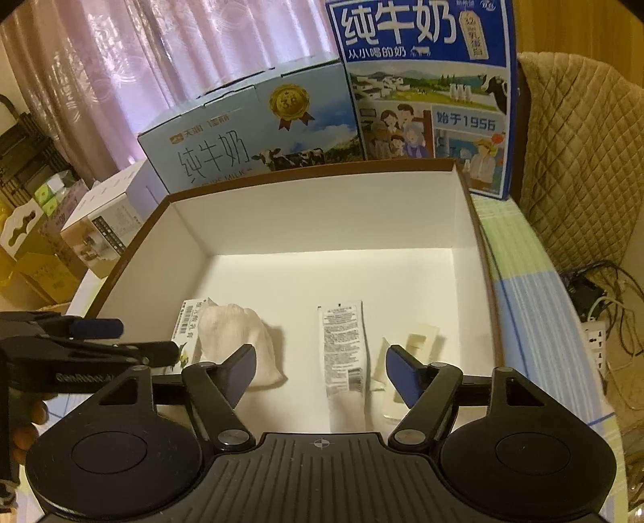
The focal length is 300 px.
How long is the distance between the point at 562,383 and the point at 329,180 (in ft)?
0.973

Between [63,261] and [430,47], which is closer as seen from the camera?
[430,47]

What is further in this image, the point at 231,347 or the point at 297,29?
the point at 297,29

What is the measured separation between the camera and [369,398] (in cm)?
23.3

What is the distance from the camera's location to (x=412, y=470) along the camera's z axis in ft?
0.153

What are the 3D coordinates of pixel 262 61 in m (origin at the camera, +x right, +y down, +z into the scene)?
(-0.250, -0.920, 1.017)

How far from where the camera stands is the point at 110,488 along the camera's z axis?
0.034m

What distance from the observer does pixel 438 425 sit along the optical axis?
2.41 inches

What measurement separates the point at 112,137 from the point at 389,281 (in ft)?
5.312

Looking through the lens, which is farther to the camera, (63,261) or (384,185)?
(63,261)

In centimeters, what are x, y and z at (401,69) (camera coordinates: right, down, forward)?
(9.7, -25.4, 29.3)

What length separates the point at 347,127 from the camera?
34.0 centimetres

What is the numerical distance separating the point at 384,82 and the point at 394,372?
13.95 inches

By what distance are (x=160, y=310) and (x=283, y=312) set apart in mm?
158

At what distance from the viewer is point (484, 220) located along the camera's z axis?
0.338m

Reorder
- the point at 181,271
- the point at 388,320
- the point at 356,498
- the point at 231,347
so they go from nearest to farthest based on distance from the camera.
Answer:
the point at 356,498 → the point at 231,347 → the point at 388,320 → the point at 181,271

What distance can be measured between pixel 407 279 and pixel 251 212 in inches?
7.52

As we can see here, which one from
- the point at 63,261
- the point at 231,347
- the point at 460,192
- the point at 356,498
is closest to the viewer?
the point at 356,498

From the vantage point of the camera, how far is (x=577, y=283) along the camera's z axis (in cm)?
53.2

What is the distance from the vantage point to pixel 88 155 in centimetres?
121.7

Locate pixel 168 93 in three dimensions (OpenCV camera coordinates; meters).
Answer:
(-0.686, -0.830, 1.038)

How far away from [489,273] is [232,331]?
0.214 metres

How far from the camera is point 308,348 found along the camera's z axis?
28.9cm
